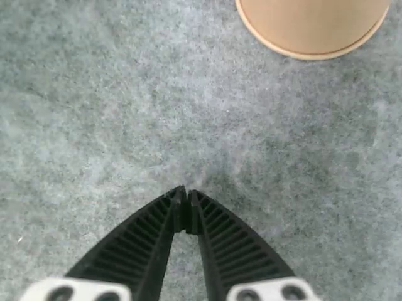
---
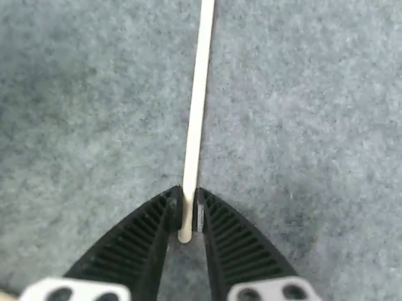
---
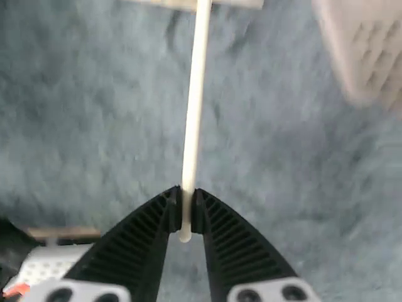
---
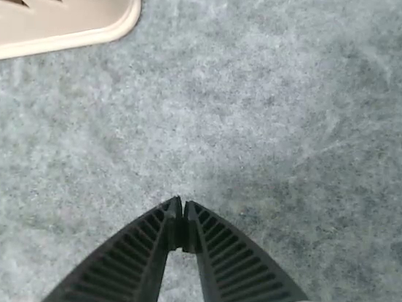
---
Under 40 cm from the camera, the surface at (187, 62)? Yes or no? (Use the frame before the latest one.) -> yes
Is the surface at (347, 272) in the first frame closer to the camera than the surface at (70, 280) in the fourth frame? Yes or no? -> no
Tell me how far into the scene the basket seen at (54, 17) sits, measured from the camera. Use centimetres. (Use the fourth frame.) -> 15.3 cm
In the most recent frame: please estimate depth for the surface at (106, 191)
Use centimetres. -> 15.6 cm
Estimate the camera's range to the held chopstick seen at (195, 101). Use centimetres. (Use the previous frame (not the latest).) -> 12.4 cm
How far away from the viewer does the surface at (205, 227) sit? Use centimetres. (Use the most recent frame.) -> 11.4 cm
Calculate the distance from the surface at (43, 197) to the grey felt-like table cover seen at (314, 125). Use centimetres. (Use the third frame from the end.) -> 13.1 cm
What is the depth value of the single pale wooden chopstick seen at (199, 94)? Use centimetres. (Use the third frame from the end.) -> 13.4 cm
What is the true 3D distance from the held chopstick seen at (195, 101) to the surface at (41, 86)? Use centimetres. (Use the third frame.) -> 14.0 cm
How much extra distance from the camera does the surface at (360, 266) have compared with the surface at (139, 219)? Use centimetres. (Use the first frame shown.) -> 3.0 cm
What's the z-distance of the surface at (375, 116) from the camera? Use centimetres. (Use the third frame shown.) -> 22.6 cm
